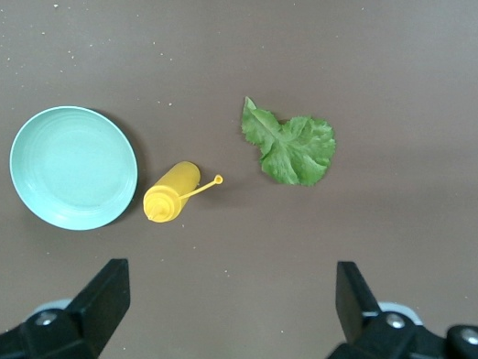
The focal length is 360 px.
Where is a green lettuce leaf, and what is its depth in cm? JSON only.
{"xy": [297, 147], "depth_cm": 55.7}
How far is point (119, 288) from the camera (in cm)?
14.0
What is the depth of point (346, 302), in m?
0.130
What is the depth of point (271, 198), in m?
0.580
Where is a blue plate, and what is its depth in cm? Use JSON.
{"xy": [72, 164], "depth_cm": 56.6}
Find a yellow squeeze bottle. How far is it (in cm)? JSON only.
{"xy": [167, 198], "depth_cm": 42.3}
